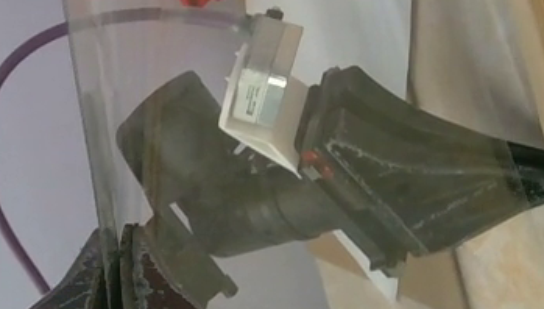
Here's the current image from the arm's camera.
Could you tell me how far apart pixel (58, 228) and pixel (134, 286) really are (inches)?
~27.3 inches

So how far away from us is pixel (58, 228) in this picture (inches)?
~29.7 inches

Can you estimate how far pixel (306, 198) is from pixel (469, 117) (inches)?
~5.1 inches

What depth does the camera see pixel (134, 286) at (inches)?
~4.0 inches

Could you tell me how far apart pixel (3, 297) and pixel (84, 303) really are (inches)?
~28.1 inches

